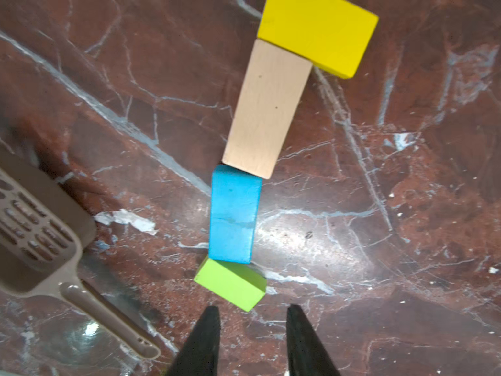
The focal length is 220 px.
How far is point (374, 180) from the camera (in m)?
0.139
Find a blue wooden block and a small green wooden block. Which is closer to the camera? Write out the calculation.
Blue wooden block: at (234, 214), depth ≈ 13.5 cm
Small green wooden block: at (229, 284), depth ≈ 16.0 cm
Compare the depths: 13.5 < 16.0
Closer to the camera: blue wooden block
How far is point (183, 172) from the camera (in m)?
0.143
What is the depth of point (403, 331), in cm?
18.7
